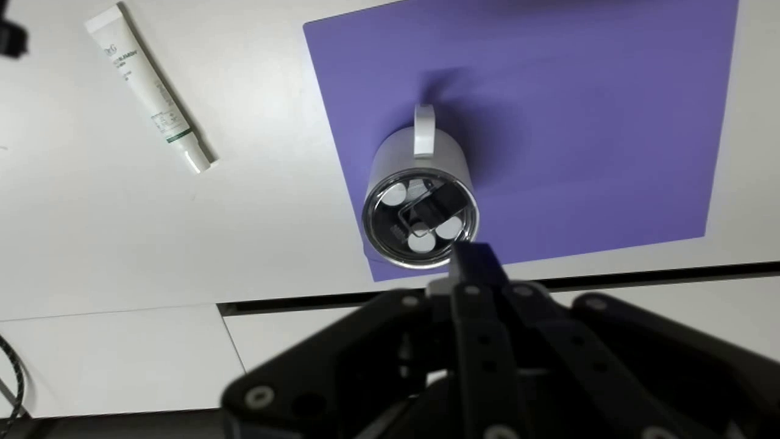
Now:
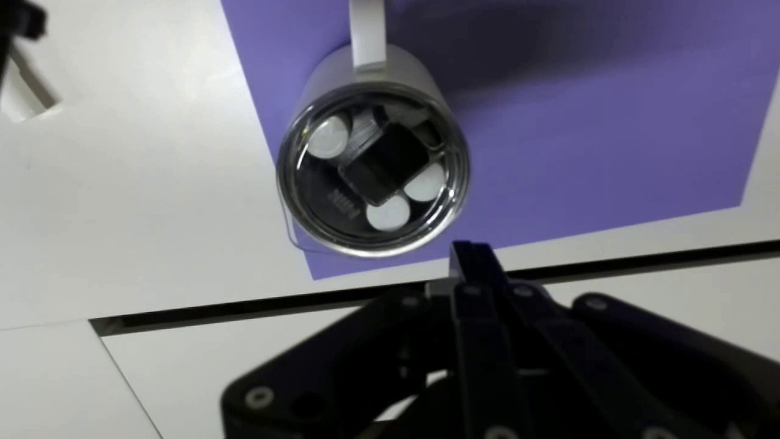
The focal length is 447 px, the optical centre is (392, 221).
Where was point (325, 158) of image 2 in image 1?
[391, 205]
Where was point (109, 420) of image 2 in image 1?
[220, 380]
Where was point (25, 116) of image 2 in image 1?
[200, 170]
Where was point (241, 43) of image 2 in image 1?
[335, 123]
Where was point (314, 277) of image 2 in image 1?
[375, 279]
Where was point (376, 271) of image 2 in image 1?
[416, 278]
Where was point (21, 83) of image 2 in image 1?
[198, 148]
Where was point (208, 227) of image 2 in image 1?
[303, 242]
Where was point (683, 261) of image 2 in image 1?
[665, 279]
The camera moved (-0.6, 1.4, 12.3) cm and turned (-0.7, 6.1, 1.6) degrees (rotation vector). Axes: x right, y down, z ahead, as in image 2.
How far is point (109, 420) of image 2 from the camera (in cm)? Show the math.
In image 1: (220, 380)
Lens distortion: small
Without the rotation = (220, 380) rotated by (0.7, -6.1, -1.6) degrees = (168, 387)
Disparity in x = 168 − 109 = 59 px
Pixels from centre = 168 − 392 = -224 px
Depth = (focal length × move right − pixels from centre × move ahead) ÷ disparity = (447 × (-0.6) − (-224) × 12.3) ÷ 59 = (-268.2 − (-2755.2)) ÷ 59 = 2487 ÷ 59 = 42.2 cm
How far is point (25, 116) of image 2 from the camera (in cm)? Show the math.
In image 1: (200, 170)
Lens distortion: small
Without the rotation = (200, 170) rotated by (0.7, -6.1, -1.6) degrees = (139, 168)
Disparity in x = 139 − 25 = 114 px
Pixels from centre = 139 − 392 = -253 px
Depth = (focal length × move right − pixels from centre × move ahead) ÷ disparity = (447 × (-0.6) − (-253) × 12.3) ÷ 114 = (-268.2 − (-3111.9)) ÷ 114 = 2843.7 ÷ 114 = 24.9 cm
